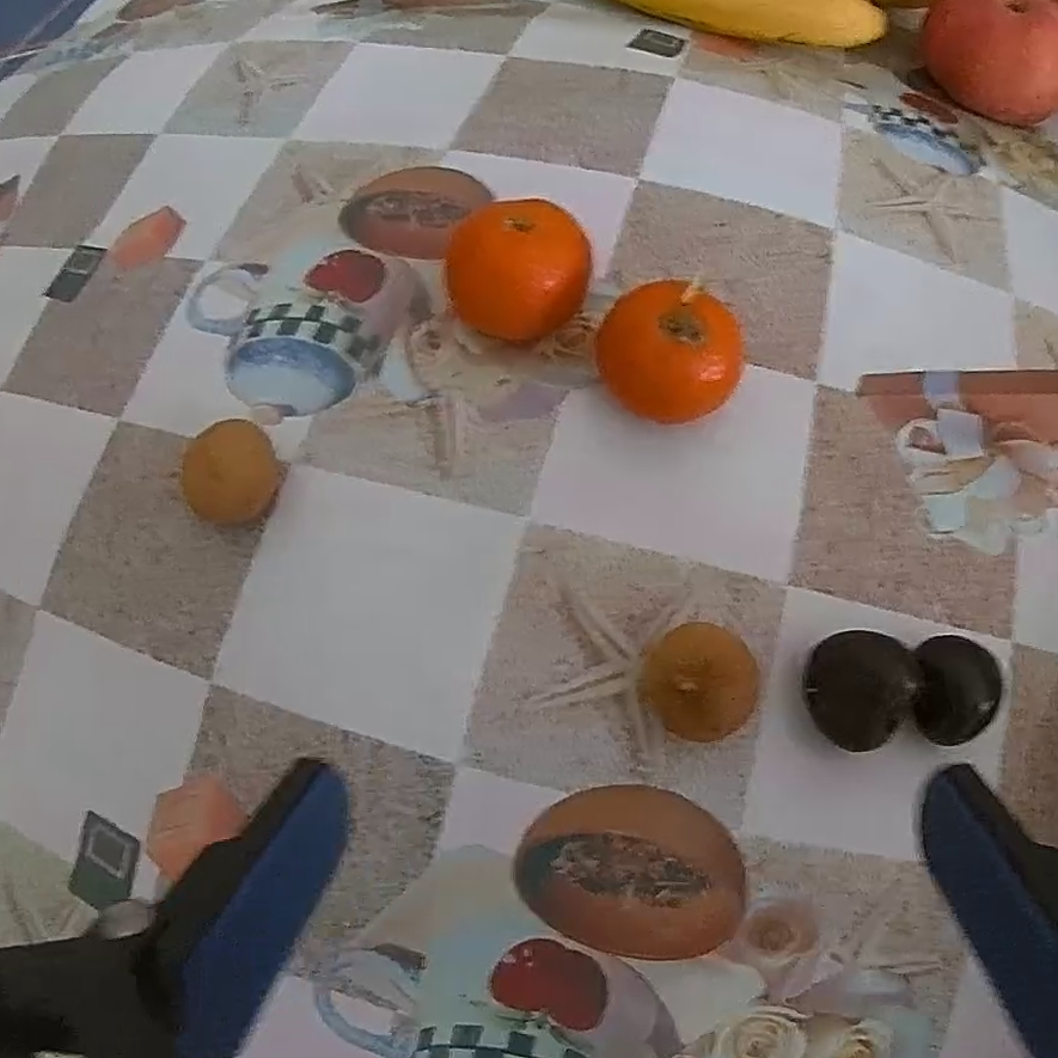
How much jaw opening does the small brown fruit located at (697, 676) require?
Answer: Something like 0.9 inches.
